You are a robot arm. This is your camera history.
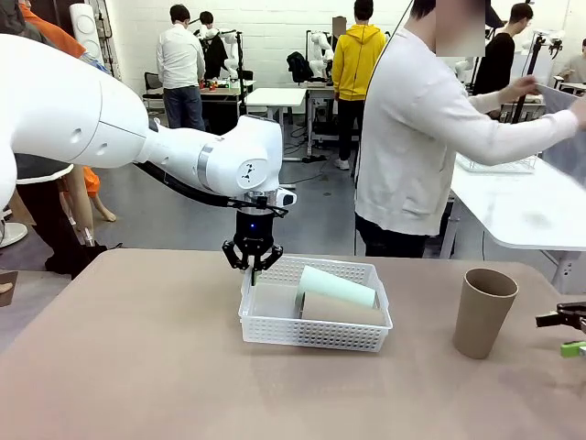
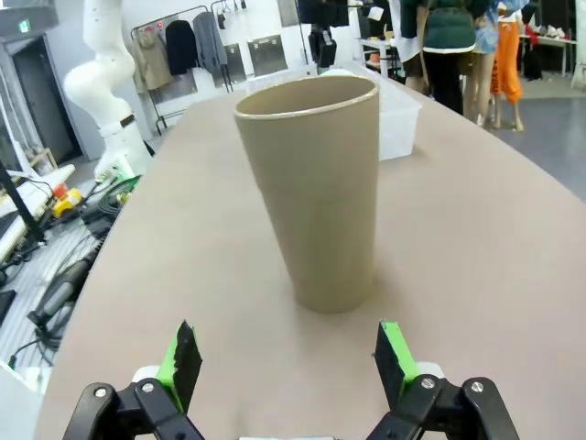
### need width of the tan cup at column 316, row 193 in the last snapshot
Something like 0.071 meters.

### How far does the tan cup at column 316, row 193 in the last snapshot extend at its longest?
Around 0.171 meters, longest side.

